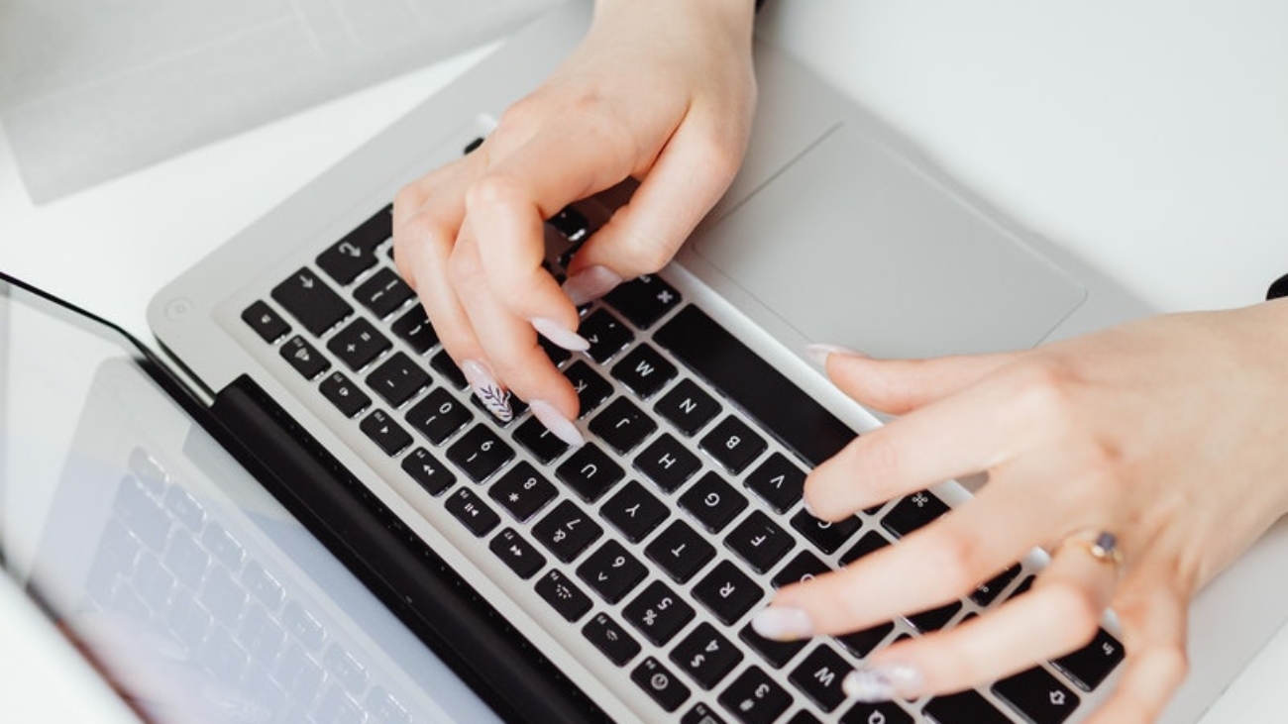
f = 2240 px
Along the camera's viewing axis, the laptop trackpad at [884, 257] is 747 millimeters out.
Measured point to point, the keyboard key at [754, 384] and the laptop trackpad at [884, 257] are 66 millimeters apart.
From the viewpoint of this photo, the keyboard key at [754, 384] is 724 millimeters away.
